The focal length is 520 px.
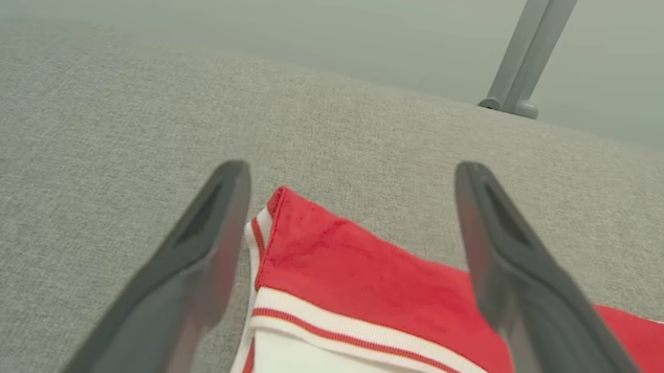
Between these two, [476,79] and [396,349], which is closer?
[396,349]

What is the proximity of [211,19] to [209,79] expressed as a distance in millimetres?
396

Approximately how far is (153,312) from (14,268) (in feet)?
0.653

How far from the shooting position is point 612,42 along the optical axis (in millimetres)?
743

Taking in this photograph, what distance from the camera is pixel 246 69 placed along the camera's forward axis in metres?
0.430

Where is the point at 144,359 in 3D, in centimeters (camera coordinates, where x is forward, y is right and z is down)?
(6.7, -2.4, 2.2)

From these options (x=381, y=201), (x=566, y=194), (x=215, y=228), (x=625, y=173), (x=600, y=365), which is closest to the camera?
(x=600, y=365)

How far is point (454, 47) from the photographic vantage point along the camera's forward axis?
75.8 cm

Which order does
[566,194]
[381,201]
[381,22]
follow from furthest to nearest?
1. [381,22]
2. [566,194]
3. [381,201]

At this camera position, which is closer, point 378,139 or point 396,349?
point 396,349

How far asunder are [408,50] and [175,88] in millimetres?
474

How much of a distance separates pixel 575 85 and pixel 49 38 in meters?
0.724

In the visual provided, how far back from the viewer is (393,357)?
0.714ft

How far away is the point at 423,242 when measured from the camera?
11.48 inches

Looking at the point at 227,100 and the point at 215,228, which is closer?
the point at 215,228

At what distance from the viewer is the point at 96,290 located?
0.230m

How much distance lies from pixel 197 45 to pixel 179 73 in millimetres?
74

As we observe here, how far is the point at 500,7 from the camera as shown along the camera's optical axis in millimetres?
717

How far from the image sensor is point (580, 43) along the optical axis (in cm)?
74.9

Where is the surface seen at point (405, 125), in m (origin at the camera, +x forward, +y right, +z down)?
(0.396, 0.058, -0.048)

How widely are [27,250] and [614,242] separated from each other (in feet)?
1.097

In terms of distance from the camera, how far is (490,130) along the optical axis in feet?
1.392

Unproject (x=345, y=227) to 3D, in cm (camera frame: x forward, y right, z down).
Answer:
(25.6, 0.7, 2.0)
